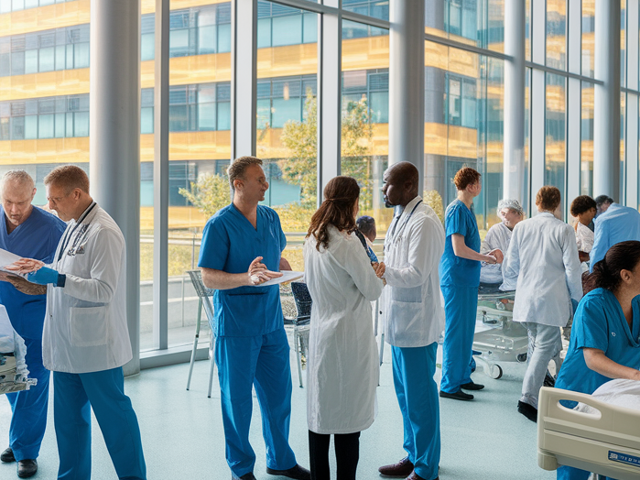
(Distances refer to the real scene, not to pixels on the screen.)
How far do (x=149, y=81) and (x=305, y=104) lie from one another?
6.03 ft

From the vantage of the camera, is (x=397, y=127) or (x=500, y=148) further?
(x=500, y=148)

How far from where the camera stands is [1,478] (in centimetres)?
418

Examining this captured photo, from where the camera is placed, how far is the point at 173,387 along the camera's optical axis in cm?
618

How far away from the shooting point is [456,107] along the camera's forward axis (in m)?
10.1

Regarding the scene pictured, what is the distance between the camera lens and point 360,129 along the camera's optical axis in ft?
28.5

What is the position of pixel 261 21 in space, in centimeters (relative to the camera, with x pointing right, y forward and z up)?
(-56, 768, 209)

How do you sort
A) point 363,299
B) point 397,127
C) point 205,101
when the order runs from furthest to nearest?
point 397,127
point 205,101
point 363,299

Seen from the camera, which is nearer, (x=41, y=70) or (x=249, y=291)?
(x=249, y=291)

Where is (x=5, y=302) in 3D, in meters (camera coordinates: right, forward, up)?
(-1.73, 4.39, -0.35)

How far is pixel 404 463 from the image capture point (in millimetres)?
4334

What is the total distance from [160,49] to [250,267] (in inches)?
137

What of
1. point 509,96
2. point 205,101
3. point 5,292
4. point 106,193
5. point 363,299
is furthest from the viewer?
point 509,96

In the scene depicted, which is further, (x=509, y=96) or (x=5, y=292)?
(x=509, y=96)

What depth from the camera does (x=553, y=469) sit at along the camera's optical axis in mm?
2820

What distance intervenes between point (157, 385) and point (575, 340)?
3807 mm

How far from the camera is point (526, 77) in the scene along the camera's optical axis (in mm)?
11390

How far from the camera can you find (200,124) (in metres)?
7.31

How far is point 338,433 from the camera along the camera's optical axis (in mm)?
3531

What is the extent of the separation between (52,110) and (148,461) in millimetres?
3160

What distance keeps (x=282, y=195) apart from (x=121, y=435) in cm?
457

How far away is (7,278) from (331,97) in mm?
5231

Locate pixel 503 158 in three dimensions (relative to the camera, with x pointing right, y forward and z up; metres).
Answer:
(2.46, 10.97, 1.09)
